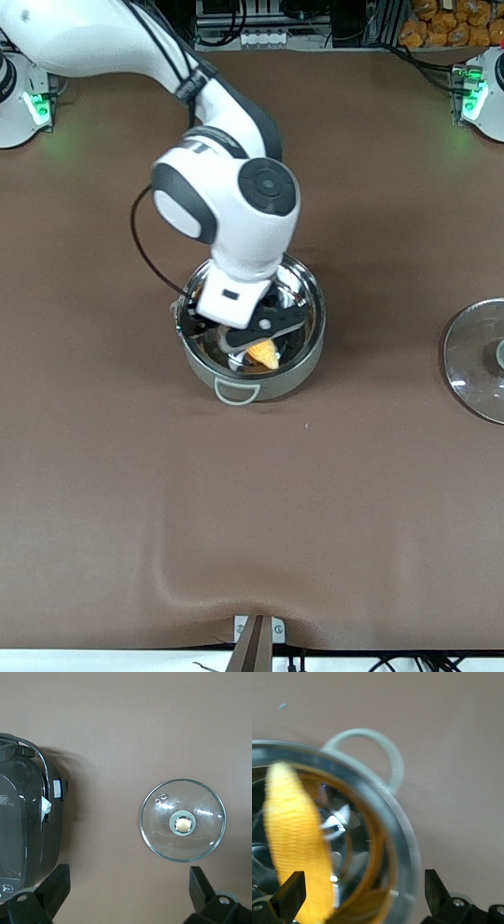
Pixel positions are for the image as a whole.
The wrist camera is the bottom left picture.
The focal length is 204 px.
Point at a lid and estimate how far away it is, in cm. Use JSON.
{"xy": [183, 819], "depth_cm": 52.8}
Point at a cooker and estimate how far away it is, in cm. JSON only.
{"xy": [10, 835], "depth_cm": 42.1}
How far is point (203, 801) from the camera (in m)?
0.58
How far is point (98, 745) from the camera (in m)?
0.59
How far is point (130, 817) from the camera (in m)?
0.60
